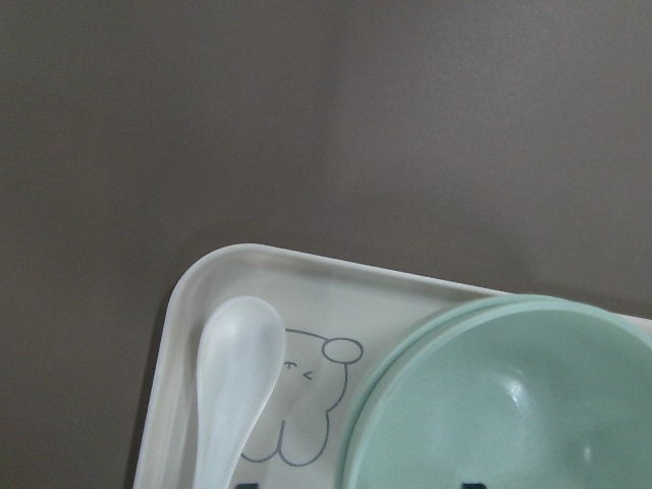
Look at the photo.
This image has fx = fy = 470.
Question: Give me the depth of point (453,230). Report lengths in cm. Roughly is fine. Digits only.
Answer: 23

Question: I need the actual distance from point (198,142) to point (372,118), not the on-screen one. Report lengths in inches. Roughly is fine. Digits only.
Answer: 3

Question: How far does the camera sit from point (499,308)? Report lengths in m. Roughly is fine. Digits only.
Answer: 0.19

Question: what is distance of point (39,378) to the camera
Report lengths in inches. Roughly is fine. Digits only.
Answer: 8

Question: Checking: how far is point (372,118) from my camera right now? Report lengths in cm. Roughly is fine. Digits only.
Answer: 22

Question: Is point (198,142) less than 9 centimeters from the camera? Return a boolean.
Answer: False

